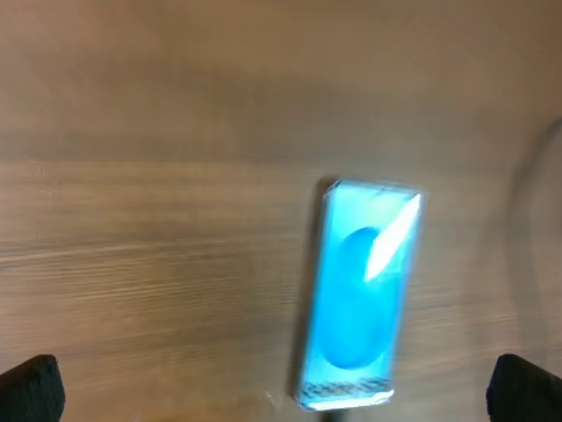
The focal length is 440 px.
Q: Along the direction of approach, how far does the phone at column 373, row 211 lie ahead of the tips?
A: 18.1 cm
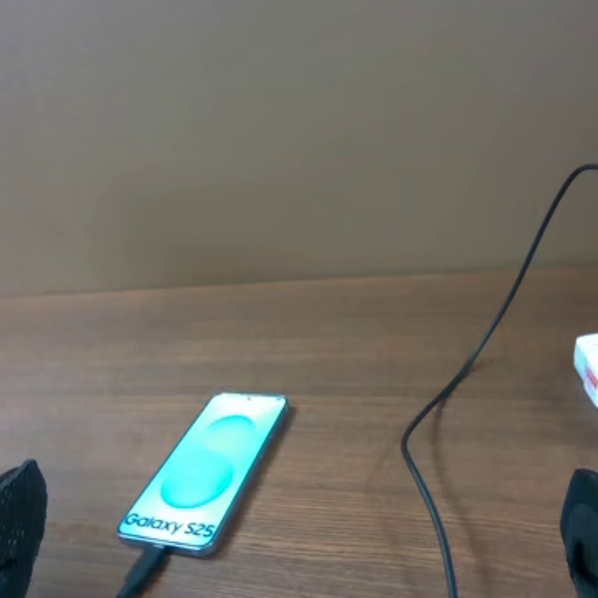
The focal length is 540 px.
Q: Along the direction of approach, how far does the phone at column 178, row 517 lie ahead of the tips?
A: 17.3 cm
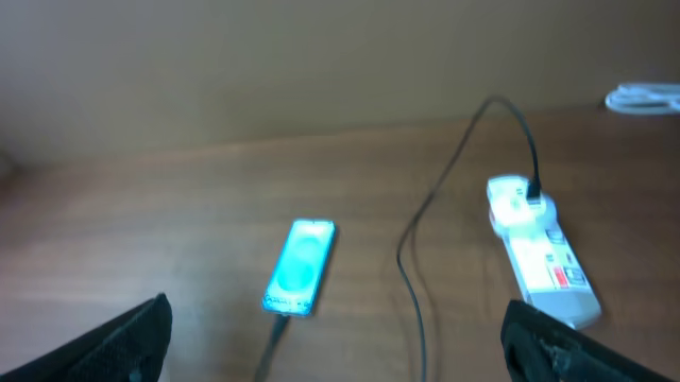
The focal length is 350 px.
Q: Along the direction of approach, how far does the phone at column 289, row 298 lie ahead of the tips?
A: 27.1 cm
